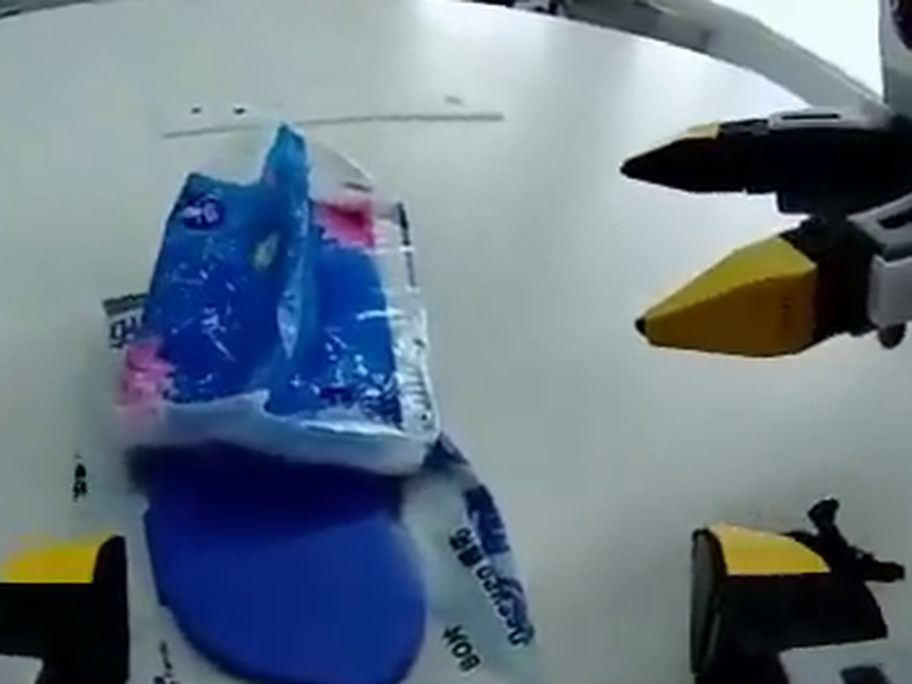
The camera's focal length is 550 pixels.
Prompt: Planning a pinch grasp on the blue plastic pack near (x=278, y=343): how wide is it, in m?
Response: About 0.104 meters

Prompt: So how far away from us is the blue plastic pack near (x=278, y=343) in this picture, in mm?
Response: About 155 millimeters

